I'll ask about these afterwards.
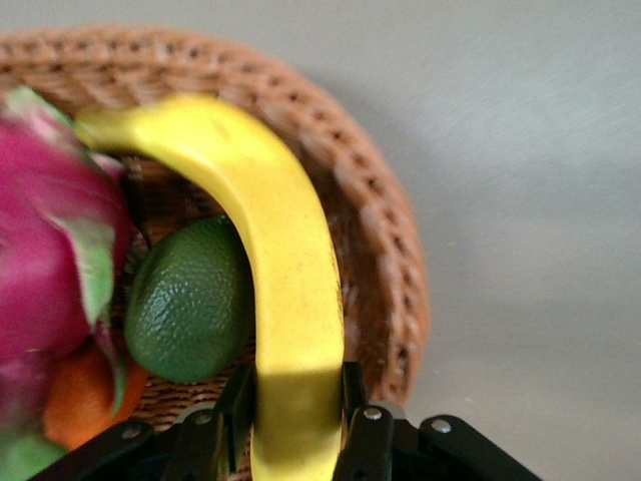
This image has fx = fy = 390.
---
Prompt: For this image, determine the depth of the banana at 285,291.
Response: about 14.6 centimeters

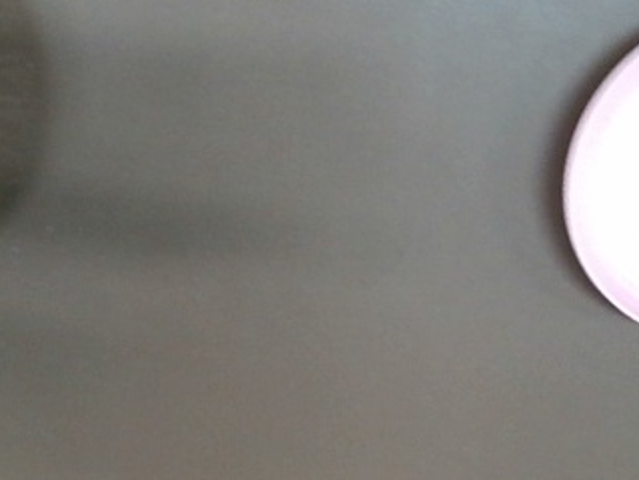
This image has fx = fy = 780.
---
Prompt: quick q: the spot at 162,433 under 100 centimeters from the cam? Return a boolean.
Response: true

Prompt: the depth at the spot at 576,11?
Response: about 44.5 centimeters

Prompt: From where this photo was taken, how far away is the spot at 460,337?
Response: about 50.4 centimeters

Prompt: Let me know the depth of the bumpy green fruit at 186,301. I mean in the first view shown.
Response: about 17.9 centimeters

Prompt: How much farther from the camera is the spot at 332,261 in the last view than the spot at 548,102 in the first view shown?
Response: 28.3 centimeters

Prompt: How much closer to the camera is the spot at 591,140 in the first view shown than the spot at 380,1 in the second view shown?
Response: 23.6 centimeters

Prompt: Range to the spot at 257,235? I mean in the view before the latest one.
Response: about 15.0 centimeters

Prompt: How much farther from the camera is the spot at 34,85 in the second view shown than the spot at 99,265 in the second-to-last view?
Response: 31.6 centimeters

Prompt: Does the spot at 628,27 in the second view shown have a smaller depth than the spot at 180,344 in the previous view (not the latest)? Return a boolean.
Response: false

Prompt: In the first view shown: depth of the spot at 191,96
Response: about 17.8 centimeters

